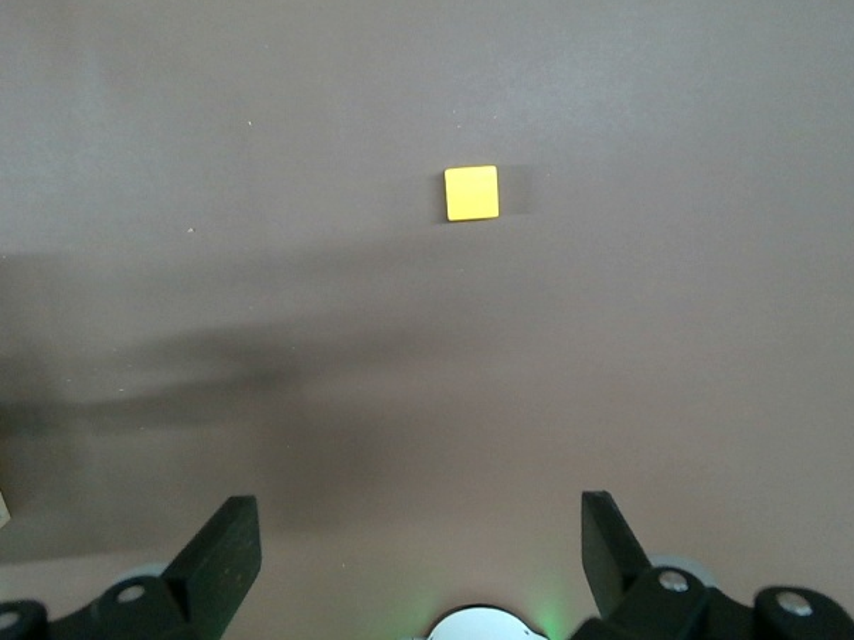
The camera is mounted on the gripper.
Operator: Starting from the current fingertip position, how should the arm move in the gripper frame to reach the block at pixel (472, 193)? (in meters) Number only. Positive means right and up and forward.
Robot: [0.030, 0.123, 0.396]
